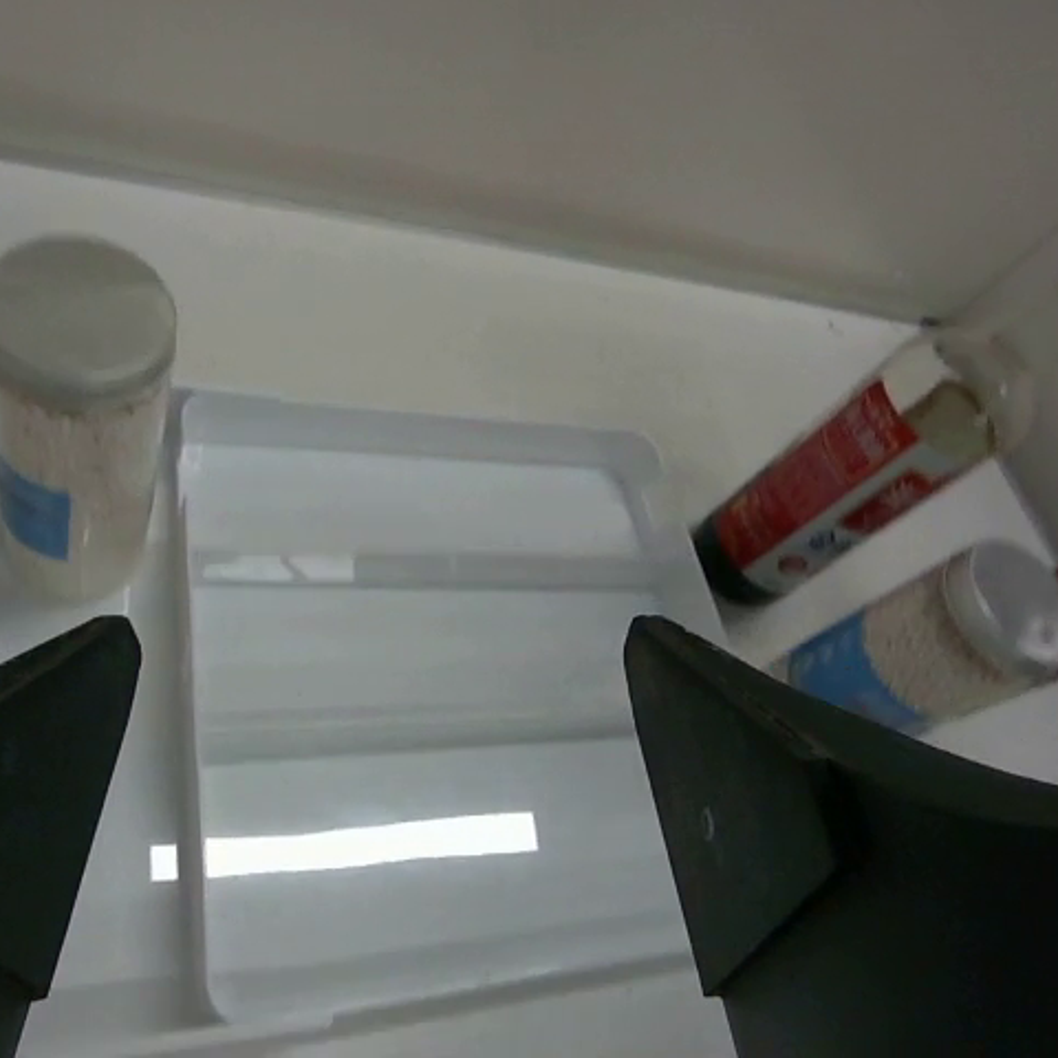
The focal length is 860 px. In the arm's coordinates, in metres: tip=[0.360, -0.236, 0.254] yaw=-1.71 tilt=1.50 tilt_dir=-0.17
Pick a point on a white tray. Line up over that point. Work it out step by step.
White tray: at (400, 821)
Where the gripper would land: (186, 906)
Offset right in the image ≈ 0.084 m
Offset up in the image ≈ 0.040 m
Image right, in the arm's axes = (cos(yaw), sin(yaw)) = (cos(-1.71), sin(-1.71)) = (-0.139, -0.990)
Image up, in the arm's axes = (-sin(yaw), cos(yaw)) = (0.990, -0.139)
Move = offset right × image right + offset up × image up = 0.084 × (-0.139, -0.990) + 0.040 × (0.990, -0.139) = (0.028, -0.089) m
New position = tip + move = (0.360, -0.236) + (0.028, -0.089) = (0.388, -0.325) m
Distance to move = √(0.028² + (-0.089)²) = 0.093 m
Lined up to begin with (within 0.02 m)? 0.093 ≥ 0.02, so no
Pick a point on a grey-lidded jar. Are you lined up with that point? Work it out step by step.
Grey-lidded jar: at (76, 314)
Where the gripper would land: (186, 906)
Offset right in the image ≈ -0.075 m
Offset up in the image ≈ 0.132 m
Image right, in the arm's axes = (cos(yaw), sin(yaw)) = (cos(-1.71), sin(-1.71)) = (-0.139, -0.990)
Image up, in the arm's axes = (-sin(yaw), cos(yaw)) = (0.990, -0.139)
Move = offset right × image right + offset up × image up = -0.075 × (-0.139, -0.990) + 0.132 × (0.990, -0.139) = (0.141, 0.056) m
New position = tip + move = (0.360, -0.236) + (0.141, 0.056) = (0.501, -0.180) m
Distance to move = √(0.141² + 0.056²) = 0.152 m
Lined up (within 0.02 m)? 0.152 ≥ 0.02, so no
